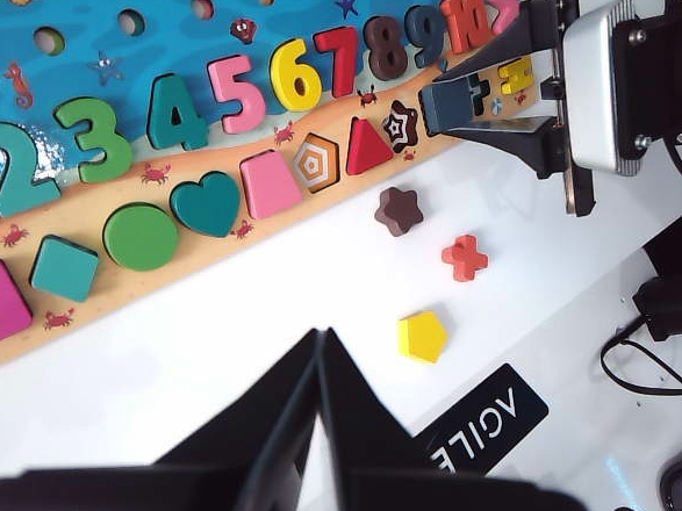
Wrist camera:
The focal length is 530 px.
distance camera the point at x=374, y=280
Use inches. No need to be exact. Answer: 13 inches, roughly.
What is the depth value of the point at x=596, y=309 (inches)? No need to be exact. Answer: The point at x=596, y=309 sits about 20 inches away.
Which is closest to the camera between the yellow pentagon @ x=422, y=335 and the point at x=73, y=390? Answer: It looks like the point at x=73, y=390 is nearer.
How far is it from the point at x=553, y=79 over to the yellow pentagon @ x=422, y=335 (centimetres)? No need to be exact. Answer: Roughly 17 centimetres.
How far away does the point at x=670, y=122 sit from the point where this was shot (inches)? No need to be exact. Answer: Depth: 10 inches.
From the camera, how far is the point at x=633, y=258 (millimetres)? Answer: The depth is 541 millimetres.
